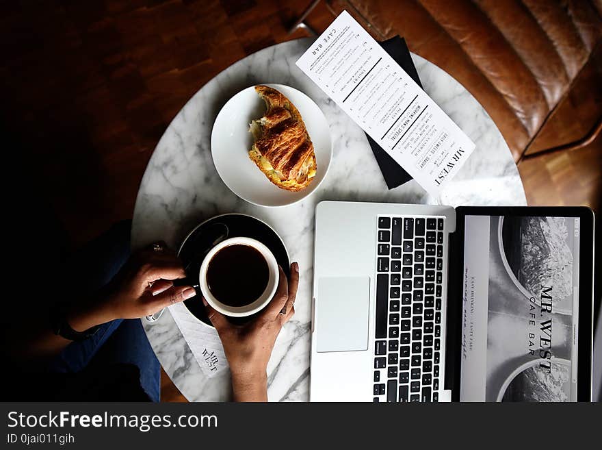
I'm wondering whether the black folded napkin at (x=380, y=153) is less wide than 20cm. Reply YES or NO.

YES

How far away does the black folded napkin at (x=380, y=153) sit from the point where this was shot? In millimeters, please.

Maybe 1009mm.

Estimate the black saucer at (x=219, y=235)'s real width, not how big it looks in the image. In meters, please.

0.15m or so.

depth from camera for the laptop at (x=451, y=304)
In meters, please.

1.02m or so.

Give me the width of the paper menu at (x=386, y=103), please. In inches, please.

Something like 4in.

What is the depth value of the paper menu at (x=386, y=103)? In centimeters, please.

The paper menu at (x=386, y=103) sits about 101cm away.

